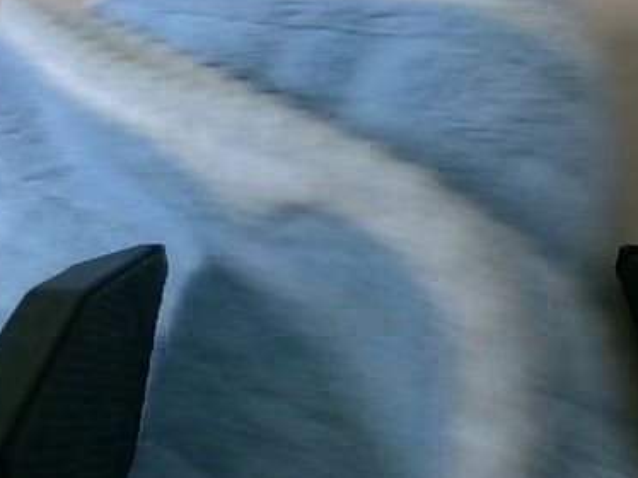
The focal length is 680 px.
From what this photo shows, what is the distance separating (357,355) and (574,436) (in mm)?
26

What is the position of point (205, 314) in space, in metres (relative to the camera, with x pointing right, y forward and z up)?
(-0.016, 0.098, -0.011)

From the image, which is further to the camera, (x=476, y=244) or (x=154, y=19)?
(x=154, y=19)

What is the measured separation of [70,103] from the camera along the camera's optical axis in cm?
11.3

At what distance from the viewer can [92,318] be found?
0.075 meters

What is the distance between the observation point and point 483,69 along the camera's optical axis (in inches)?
3.58

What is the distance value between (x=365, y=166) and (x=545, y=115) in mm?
27

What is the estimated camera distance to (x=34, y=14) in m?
0.125

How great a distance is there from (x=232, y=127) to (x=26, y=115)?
52 millimetres

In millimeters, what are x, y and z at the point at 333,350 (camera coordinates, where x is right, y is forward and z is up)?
(2, 86, -14)

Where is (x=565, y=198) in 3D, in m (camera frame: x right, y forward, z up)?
(0.032, 0.088, 0.005)

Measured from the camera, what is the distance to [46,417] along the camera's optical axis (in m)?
0.064

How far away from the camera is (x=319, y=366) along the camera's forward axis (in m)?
0.086

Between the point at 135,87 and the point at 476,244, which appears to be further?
the point at 135,87

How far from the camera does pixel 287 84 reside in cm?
9.8

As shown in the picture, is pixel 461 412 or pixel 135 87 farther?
pixel 135 87

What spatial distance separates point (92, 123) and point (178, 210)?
0.024m

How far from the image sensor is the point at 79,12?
0.125m

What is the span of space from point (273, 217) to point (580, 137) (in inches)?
1.66

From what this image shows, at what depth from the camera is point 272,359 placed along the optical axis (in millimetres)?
90
